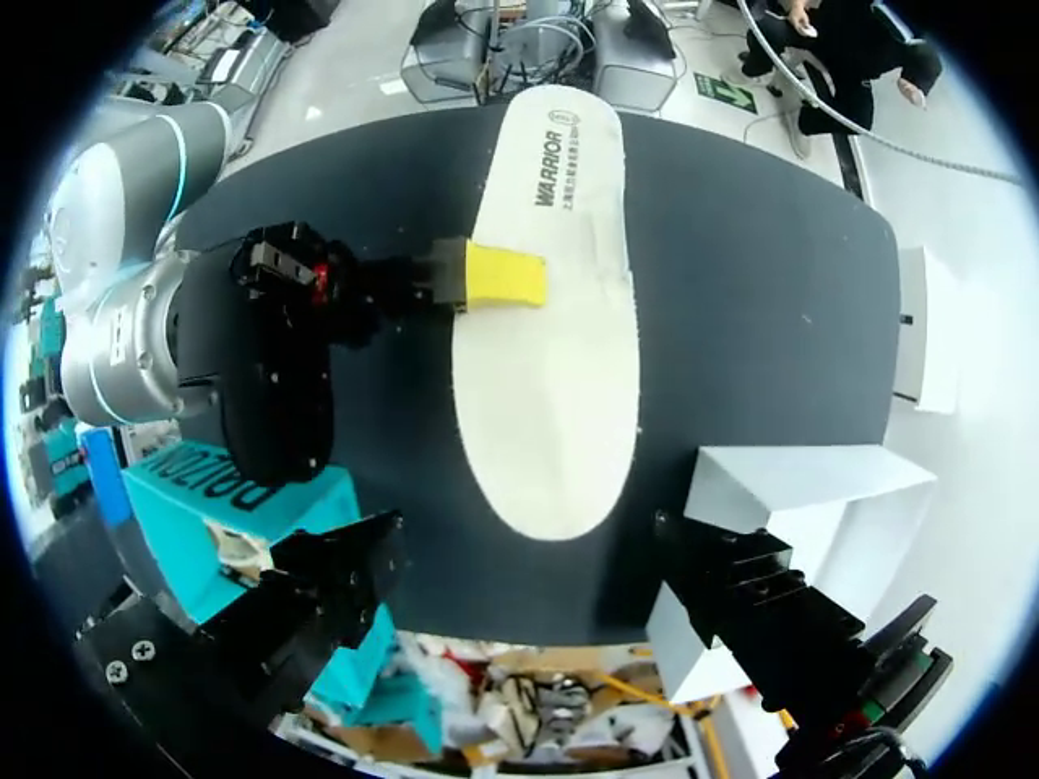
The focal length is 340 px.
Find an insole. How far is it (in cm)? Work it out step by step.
Location: (552, 310)
Endpoints: (466, 313), (635, 313)
Size in the image = 635 - 466 = 169 px
Actual size ≈ 7.6 cm
Distance = focal length * actual size / size in the image = 340 * 7.6 / 169 = 15.3 cm
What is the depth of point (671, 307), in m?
0.305
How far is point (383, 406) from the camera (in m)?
0.335
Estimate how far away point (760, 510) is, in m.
0.214
